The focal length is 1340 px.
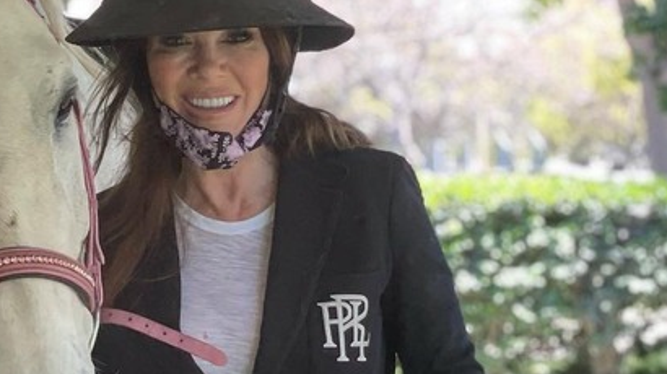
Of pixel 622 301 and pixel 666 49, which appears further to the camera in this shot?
pixel 622 301

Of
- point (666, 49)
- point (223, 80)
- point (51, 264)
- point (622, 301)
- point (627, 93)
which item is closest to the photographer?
point (51, 264)

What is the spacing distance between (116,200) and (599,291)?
882cm

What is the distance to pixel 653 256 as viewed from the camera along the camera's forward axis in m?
10.6

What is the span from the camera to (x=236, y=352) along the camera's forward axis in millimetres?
1965

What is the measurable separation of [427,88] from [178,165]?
31895mm

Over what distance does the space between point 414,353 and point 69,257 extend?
0.55 m

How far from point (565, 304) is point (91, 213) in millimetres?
9013

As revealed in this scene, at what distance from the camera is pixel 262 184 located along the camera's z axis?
2098 mm

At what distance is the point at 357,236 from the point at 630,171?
35.4m

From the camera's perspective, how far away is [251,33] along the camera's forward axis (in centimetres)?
204

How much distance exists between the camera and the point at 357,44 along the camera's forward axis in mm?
30978

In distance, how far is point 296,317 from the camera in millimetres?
1927

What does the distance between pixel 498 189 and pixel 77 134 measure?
31.1 ft

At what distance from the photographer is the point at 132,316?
1.95 metres

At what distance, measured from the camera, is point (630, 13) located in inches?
281

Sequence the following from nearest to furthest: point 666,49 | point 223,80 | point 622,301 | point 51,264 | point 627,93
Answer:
point 51,264
point 223,80
point 666,49
point 622,301
point 627,93

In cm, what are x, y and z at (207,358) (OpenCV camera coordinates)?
(-18, 25, 192)

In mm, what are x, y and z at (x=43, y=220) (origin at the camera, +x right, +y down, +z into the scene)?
(-381, 44, 1739)

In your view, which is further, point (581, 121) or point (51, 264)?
point (581, 121)

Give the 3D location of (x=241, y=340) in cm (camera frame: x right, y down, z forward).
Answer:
(-13, 23, 197)

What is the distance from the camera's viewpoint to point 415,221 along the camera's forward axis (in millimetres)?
2034

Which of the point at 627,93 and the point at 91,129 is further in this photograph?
the point at 627,93
